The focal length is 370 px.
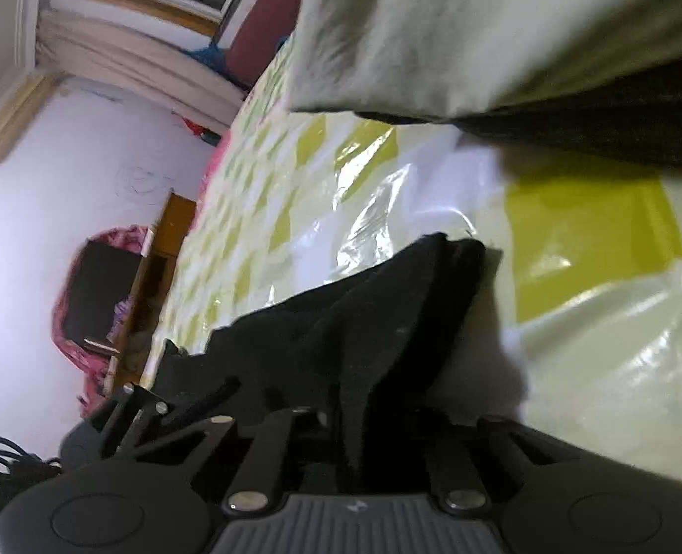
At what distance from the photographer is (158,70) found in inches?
84.58

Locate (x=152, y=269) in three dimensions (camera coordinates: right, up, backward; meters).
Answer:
(-0.982, 0.056, -1.753)

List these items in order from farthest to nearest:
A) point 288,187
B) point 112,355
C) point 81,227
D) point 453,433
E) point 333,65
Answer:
1. point 81,227
2. point 112,355
3. point 288,187
4. point 333,65
5. point 453,433

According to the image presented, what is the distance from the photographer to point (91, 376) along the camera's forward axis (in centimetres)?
161.3

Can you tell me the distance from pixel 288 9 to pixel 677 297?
2.344 meters

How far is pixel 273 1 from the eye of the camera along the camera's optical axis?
5.639 feet

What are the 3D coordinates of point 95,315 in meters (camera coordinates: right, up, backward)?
(-1.367, -0.184, -1.724)

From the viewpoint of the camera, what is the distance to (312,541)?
46 millimetres

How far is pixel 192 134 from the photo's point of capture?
2.632 meters

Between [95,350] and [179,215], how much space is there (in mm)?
858

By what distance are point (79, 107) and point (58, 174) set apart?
660 millimetres

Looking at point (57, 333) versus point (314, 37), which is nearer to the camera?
point (314, 37)

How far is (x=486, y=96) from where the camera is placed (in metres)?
0.087

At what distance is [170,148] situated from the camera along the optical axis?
250.7 centimetres

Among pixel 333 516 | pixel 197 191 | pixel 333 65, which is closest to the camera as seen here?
pixel 333 516

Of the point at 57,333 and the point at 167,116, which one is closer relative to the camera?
the point at 57,333

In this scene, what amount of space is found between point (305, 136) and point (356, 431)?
0.984ft

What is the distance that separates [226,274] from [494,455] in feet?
1.248

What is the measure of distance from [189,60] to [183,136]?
642 millimetres

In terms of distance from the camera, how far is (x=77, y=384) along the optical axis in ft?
5.387

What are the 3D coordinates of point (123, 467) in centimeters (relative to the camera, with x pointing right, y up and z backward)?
(-4.6, -3.8, -6.0)

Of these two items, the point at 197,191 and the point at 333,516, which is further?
the point at 197,191

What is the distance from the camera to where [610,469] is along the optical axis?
5.5 centimetres
